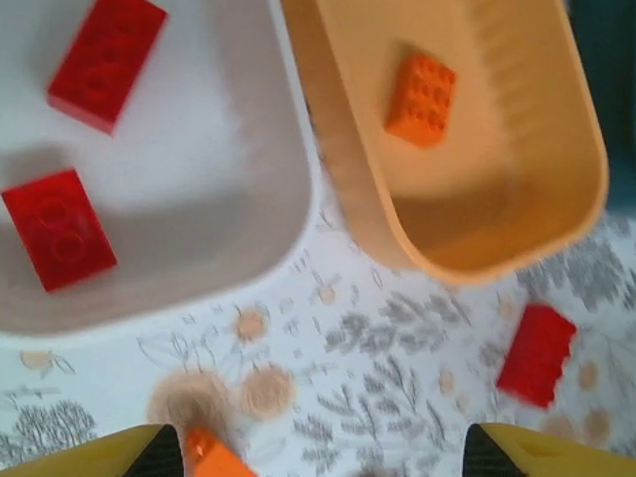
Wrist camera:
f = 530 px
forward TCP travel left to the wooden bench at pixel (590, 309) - No wooden bench in this image.
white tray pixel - (281, 233)
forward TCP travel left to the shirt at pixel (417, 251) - Shirt not visible.
